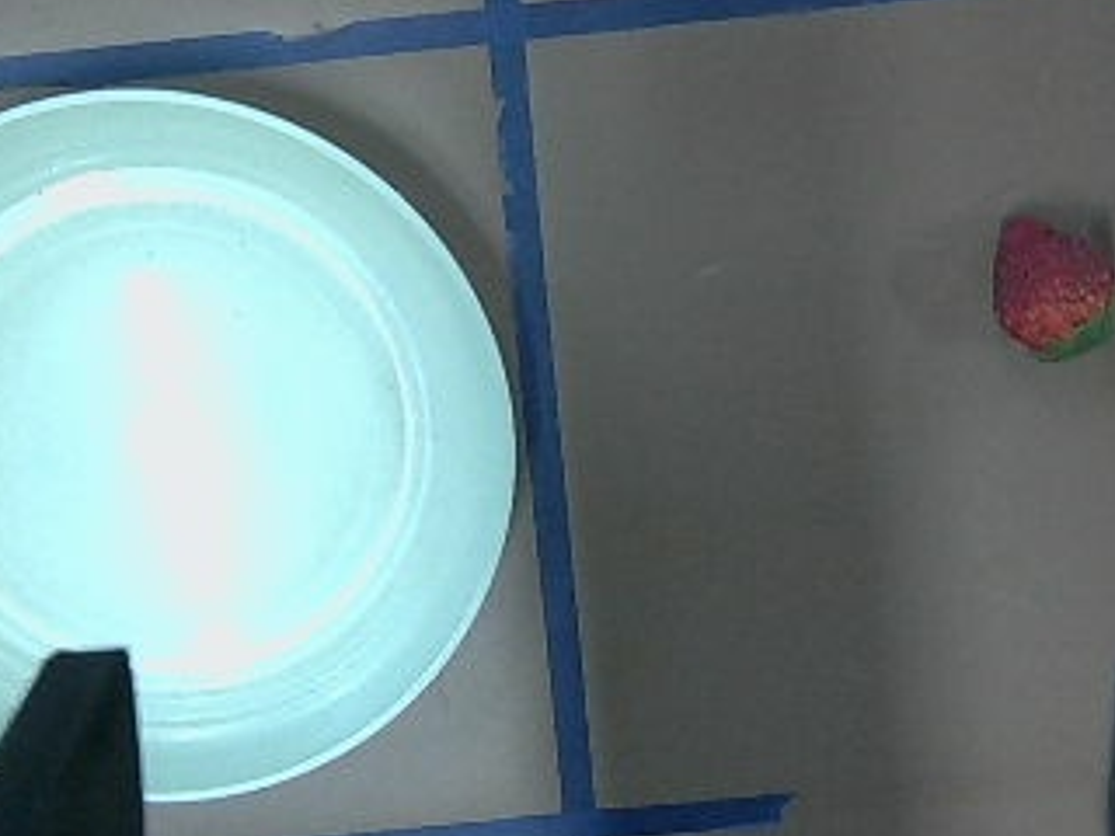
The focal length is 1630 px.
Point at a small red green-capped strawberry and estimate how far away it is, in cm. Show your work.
Location: (1054, 273)
Edge pixels: (1054, 228), (1054, 360)
Apparent span = 360 - 228 = 132 px
Actual span: about 3.6 cm
Depth = focal length * actual span / apparent span = 1630 * 3.6 / 132 = 44.5 cm
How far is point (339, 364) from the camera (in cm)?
45.1
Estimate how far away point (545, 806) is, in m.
0.485
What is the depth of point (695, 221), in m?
0.453
